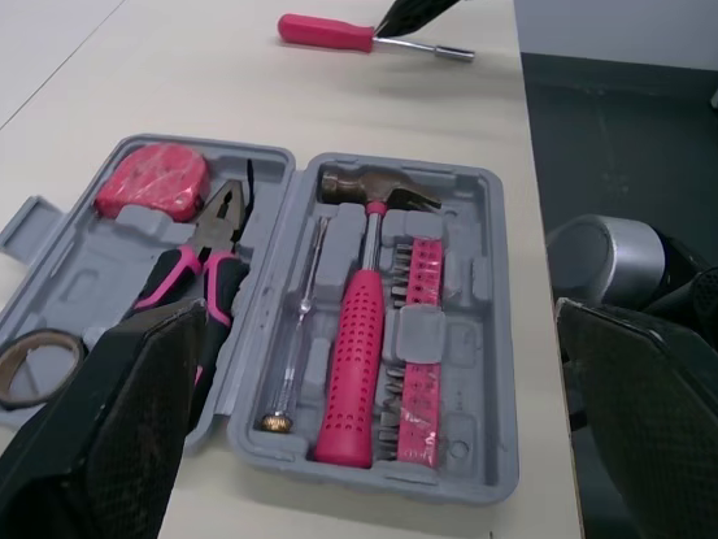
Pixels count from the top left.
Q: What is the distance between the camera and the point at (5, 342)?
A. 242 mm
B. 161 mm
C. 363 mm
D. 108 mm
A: A
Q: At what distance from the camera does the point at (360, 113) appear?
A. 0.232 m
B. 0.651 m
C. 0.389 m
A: C
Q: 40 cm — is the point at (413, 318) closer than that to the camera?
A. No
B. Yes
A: B
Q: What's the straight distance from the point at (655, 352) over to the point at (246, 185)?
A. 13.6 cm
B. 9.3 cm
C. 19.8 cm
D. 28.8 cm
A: D
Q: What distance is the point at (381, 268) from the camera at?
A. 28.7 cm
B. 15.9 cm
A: A
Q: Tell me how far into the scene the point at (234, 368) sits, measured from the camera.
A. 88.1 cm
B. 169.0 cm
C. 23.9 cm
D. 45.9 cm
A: C
